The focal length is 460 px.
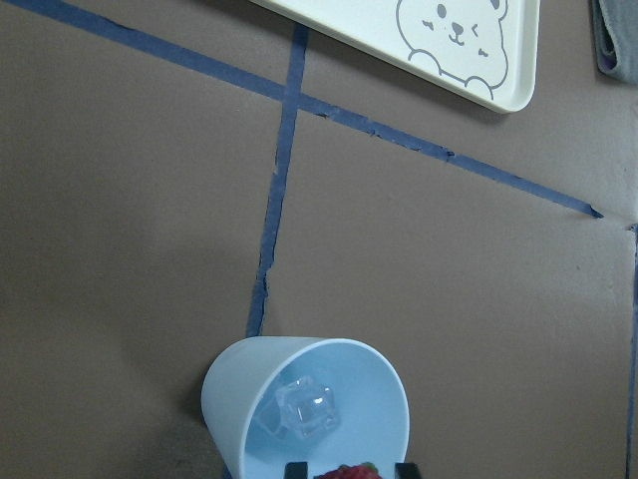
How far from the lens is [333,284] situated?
0.277 metres

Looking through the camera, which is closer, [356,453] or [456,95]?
[356,453]

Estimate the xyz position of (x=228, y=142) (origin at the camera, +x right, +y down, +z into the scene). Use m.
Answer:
(-0.048, -0.053, 0.248)

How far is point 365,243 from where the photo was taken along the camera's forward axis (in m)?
0.290

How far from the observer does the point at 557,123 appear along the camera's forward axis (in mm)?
395

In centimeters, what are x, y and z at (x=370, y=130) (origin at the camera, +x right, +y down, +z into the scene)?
(3.2, -7.1, 29.5)

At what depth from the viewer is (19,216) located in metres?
0.199

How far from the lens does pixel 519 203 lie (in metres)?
0.366

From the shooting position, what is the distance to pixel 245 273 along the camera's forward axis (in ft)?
0.820

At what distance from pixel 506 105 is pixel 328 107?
0.162m

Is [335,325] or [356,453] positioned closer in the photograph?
[356,453]

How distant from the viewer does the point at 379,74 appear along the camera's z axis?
300 millimetres

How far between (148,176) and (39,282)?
0.068 m

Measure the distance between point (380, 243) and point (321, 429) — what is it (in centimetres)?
12.0

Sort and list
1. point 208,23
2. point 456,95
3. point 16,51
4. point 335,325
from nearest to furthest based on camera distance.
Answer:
point 16,51, point 208,23, point 335,325, point 456,95

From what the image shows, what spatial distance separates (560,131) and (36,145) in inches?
15.26

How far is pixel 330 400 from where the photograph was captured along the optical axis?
0.747ft

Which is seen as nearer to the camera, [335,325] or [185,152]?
[185,152]

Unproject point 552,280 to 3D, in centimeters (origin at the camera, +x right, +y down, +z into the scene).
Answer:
(19.3, 3.2, 38.4)

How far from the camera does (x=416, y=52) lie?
314 millimetres

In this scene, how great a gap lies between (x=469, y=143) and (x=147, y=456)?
28.5 centimetres

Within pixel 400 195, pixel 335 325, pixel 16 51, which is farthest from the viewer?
pixel 400 195

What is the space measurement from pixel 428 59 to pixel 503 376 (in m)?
0.238
